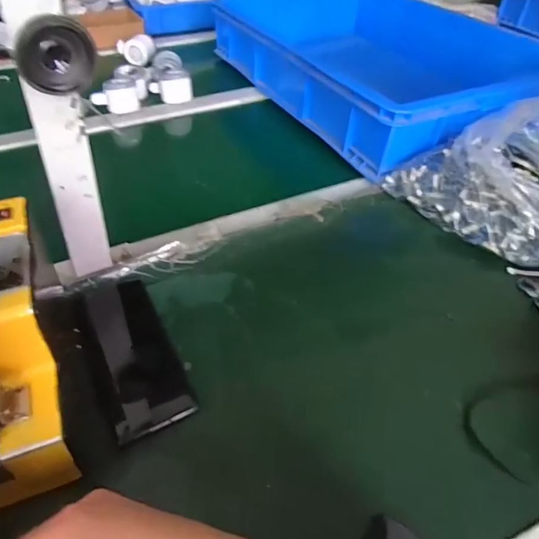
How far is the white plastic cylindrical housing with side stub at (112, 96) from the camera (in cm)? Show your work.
Opposite edges: (90, 99), (140, 100)
True size: about 9.1 cm
Apparent size = sqrt((140 - 90)^2 + (100 - 99)^2) = 50 px
Focal length: about 430 px
Distance from the camera = focal length * true size / apparent size = 430 * 9.1 / 50 = 78.3 cm
